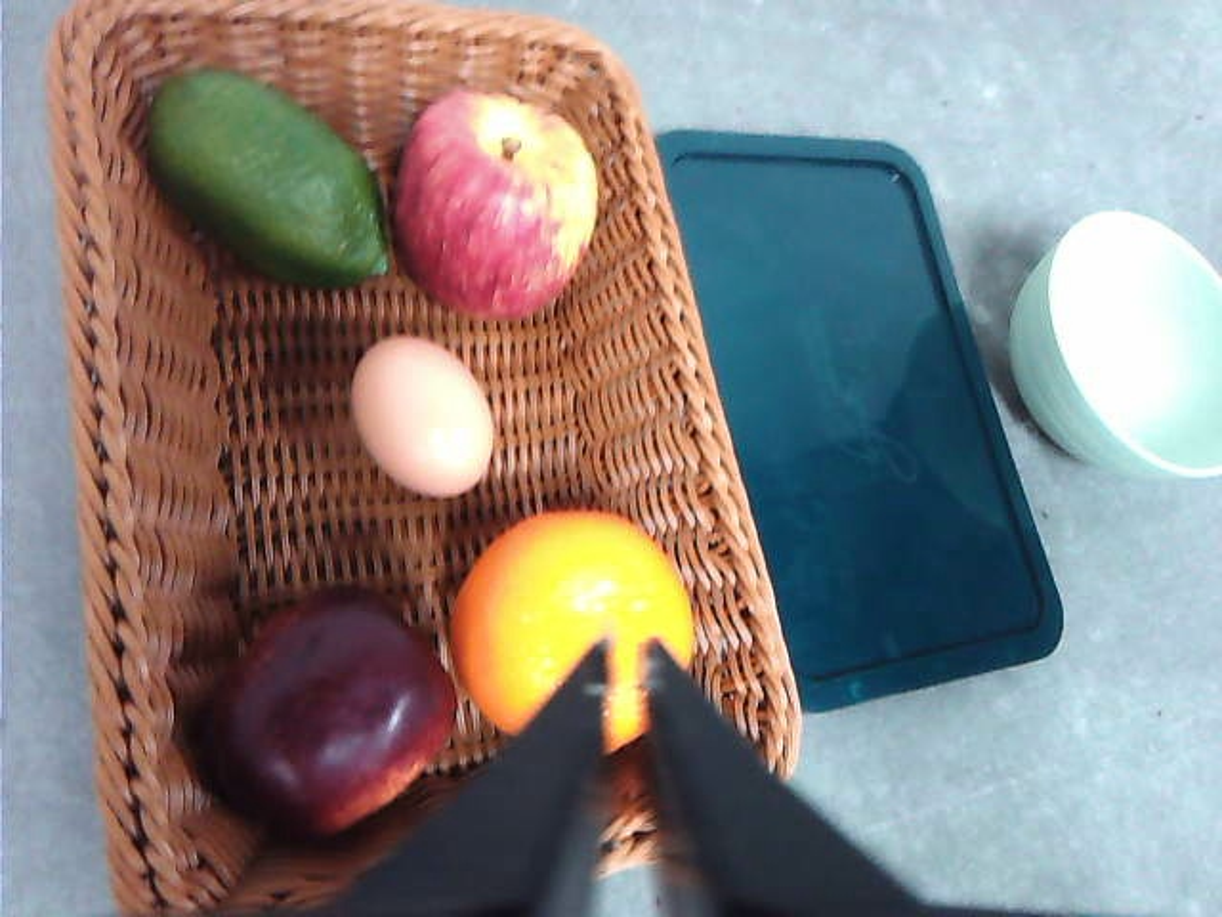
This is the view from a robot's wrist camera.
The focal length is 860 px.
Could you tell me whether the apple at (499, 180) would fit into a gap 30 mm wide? no
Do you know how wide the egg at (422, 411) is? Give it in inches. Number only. 1.7
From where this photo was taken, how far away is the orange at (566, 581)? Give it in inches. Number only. 10.4
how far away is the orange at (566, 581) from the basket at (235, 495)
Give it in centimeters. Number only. 12.0
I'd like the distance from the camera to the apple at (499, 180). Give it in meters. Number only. 0.284
